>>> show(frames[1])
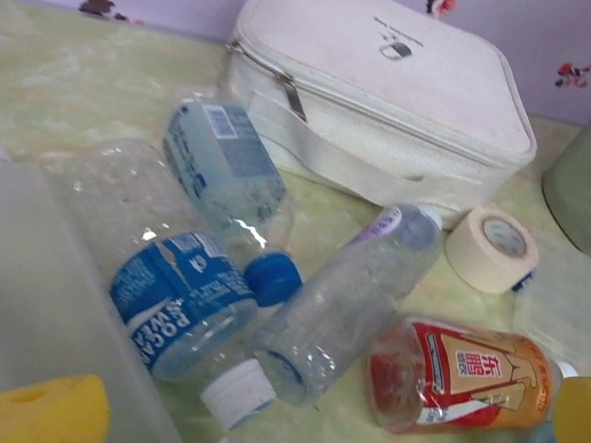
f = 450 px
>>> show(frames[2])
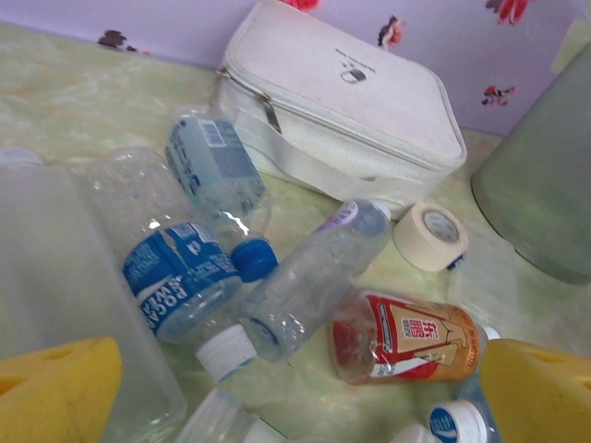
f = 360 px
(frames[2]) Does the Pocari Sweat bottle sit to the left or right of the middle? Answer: left
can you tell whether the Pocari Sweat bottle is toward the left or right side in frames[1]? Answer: left
